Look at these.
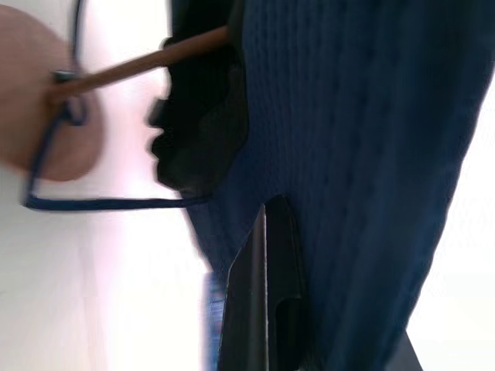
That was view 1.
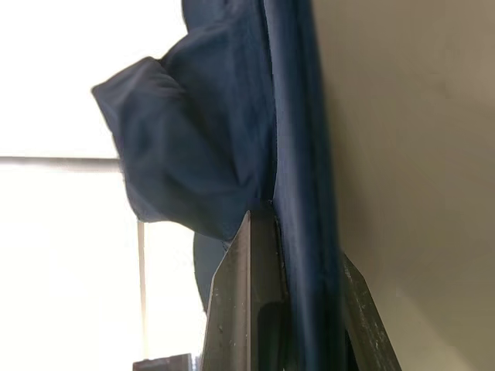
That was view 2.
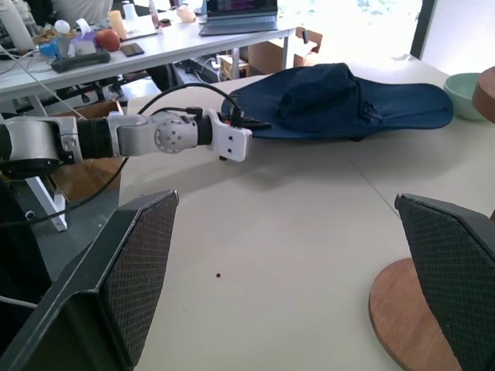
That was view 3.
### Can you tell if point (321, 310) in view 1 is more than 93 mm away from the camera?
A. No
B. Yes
A

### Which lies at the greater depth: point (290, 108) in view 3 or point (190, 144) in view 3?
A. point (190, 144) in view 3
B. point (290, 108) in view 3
B

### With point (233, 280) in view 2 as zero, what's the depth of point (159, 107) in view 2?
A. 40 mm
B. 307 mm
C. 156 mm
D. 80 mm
D

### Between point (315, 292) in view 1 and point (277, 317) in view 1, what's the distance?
10 mm

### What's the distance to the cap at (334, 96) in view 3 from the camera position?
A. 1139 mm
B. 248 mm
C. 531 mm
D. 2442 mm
C

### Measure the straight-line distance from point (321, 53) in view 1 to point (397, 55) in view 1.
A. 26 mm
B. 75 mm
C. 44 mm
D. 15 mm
D

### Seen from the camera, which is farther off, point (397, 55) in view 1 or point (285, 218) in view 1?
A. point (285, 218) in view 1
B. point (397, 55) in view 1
A

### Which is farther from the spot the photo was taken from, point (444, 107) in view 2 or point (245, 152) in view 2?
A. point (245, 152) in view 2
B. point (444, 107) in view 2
A

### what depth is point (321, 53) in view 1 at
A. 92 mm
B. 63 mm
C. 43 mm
B

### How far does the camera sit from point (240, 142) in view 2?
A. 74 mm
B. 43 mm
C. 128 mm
C

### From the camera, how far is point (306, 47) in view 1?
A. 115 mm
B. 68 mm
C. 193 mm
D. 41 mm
B

